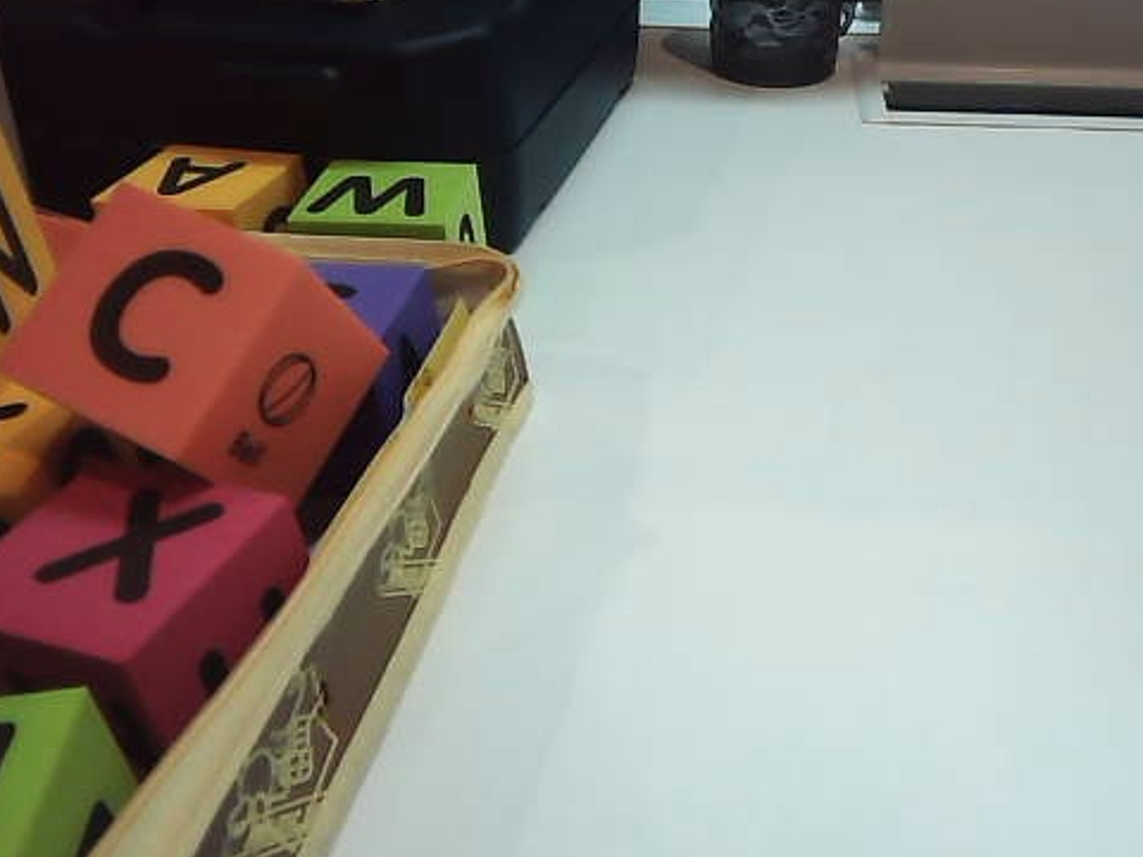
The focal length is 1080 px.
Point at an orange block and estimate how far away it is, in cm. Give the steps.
Pixel: (177, 332)
Edges: (145, 446), (258, 239)
Size in the image = sqrt((258 - 145)**2 + (446 - 239)**2) = 236 px
True size ~ 5.1 cm
Depth = focal length * true size / size in the image = 1080 * 5.1 / 236 = 23.3 cm
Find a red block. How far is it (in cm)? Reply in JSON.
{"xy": [129, 593], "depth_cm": 21.1}
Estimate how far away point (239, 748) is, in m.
0.192
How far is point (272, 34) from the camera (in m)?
0.376
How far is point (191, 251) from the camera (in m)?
0.237
